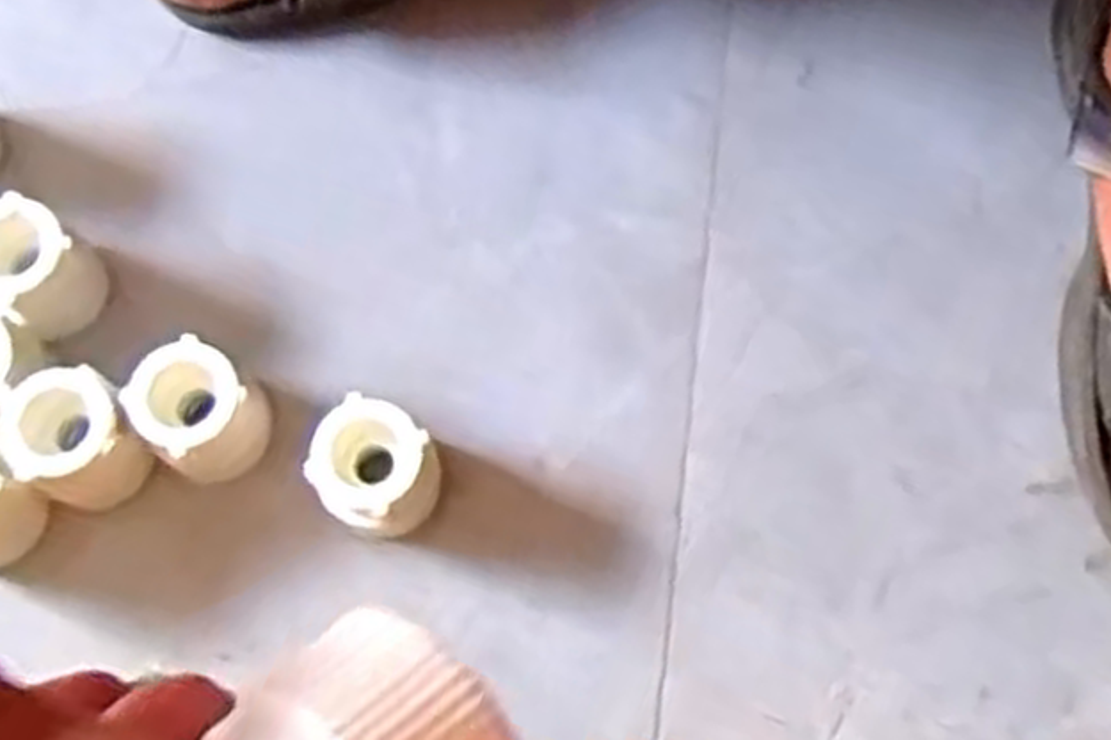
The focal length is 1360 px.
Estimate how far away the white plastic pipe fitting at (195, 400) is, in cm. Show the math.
Opposite edges: (140, 361), (257, 463)
True span ≈ 5.3 cm
Span in the image = √((257 - 140)² + (463 - 361)²) = 155 px
Depth = focal length · true span / span in the image = 1360 · 5.3 / 155 = 46.5 cm
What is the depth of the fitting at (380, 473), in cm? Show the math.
Opposite edges: (321, 420), (430, 517)
True span ≈ 4.9 cm
Span in the image = √((430 - 321)² + (517 - 420)²) = 146 px
Depth = focal length · true span / span in the image = 1360 · 4.9 / 146 = 45.6 cm
